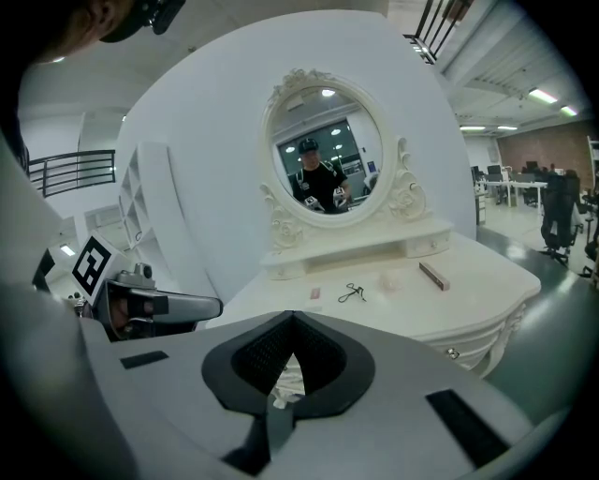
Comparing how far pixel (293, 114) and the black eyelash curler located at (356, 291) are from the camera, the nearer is the black eyelash curler located at (356, 291).
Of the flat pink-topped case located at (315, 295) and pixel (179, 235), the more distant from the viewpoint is pixel (179, 235).
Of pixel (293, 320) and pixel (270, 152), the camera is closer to pixel (293, 320).
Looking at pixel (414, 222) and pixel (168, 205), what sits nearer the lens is pixel (414, 222).
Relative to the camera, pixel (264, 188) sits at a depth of 23.7 inches.
